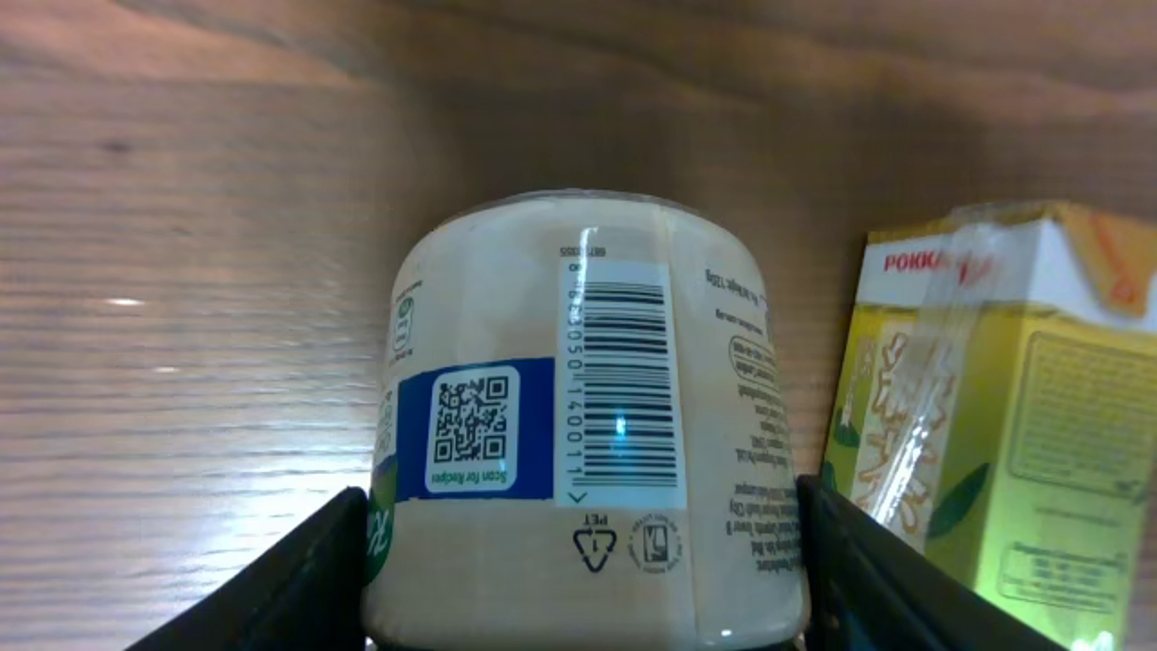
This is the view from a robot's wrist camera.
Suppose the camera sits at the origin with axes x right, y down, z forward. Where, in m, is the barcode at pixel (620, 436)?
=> (0.006, 0.013, 0.068)
